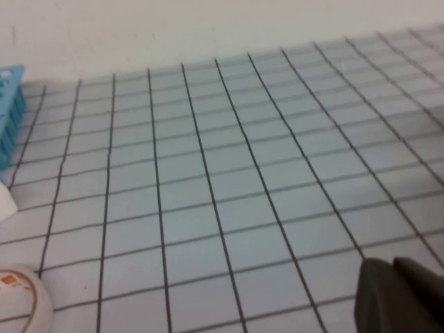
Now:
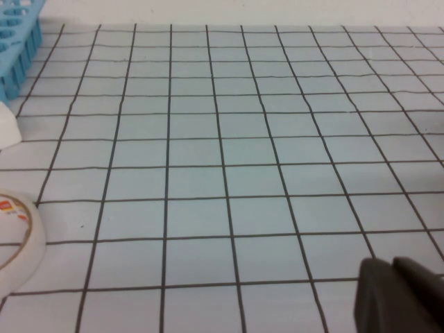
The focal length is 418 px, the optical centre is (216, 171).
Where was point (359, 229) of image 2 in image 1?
[353, 245]
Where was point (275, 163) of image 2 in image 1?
[263, 191]
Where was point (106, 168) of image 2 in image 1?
[102, 224]
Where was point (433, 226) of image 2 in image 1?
[425, 230]
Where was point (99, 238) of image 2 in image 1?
[103, 296]
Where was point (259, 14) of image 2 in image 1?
[230, 45]
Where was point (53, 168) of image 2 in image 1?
[51, 232]
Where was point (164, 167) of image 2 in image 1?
[157, 214]
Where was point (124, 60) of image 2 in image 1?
[107, 111]
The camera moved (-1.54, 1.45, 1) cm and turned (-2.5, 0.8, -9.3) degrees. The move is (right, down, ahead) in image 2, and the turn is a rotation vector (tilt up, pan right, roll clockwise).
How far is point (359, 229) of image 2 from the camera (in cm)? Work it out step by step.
In image 1: (353, 245)
Lens distortion: small
With the camera's turn undone = (353, 245) rotated by (2.5, -0.8, 9.3) degrees = (333, 247)
Shift in x = 333 - 359 = -26 px
Pixels from centre = 333 - 216 = 117 px
Depth = (focal length · move right - pixels from centre · move ahead) / shift = (418 · (-1.54) - 117 · 1) / (-26) = (-643.72 - 117) / (-26) = -760.72 / (-26) = 29.3 cm
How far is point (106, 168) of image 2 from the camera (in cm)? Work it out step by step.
In image 1: (102, 224)
Lens distortion: small
With the camera's turn undone = (102, 224) rotated by (2.5, -0.8, 9.3) degrees = (91, 186)
Shift in y = 186 - 168 = 18 px
Pixels from centre = 186 - 171 = 15 px
Depth = (focal length · move down - pixels from centre · move ahead) / shift = (418 · 1.45 - 15 · 1) / 18 = (606.1 - 15) / 18 = 591.1 / 18 = 32.8 cm
